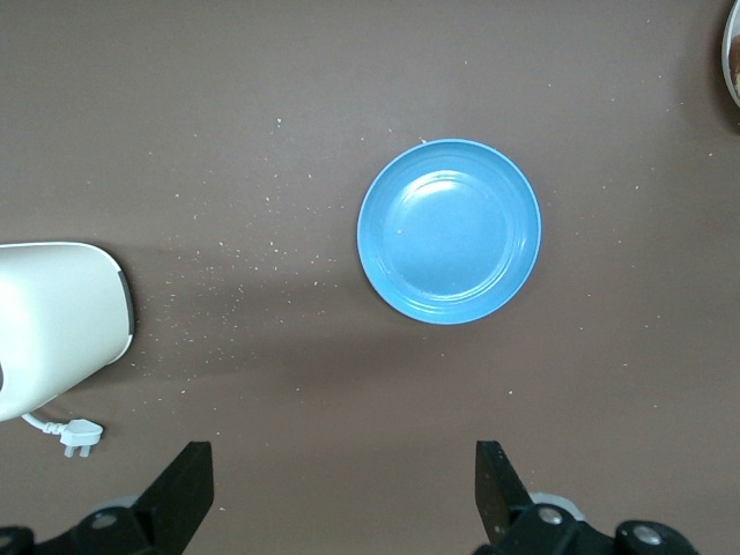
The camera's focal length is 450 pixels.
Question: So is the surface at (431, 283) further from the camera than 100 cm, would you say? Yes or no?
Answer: No

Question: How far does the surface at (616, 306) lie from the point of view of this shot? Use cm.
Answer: 53.7 cm

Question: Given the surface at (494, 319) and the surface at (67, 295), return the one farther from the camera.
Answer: The surface at (494, 319)

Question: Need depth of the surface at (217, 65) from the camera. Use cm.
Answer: 45.5 cm

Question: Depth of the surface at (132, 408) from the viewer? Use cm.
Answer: 51.3 cm

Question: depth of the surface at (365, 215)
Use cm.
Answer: 47.4 cm

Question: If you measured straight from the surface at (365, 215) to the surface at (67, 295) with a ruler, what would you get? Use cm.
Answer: 28.1 cm

